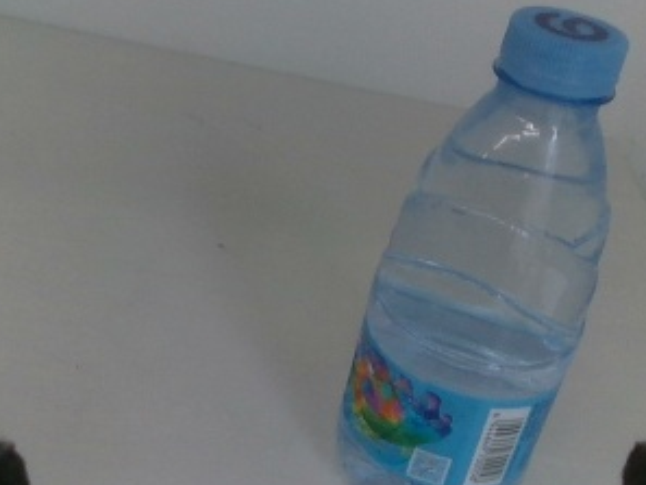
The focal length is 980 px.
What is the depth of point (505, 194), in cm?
25.8
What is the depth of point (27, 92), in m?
0.528
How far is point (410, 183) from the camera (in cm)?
52.8
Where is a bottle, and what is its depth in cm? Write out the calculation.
Location: (483, 285)
Endpoints: (393, 230), (587, 301)
Apparent size = sqrt((587 - 393)^2 + (301 - 230)^2) = 207 px
Real size ≈ 5.8 cm
Depth = focal length * real size / apparent size = 980 * 5.8 / 207 = 27.5 cm
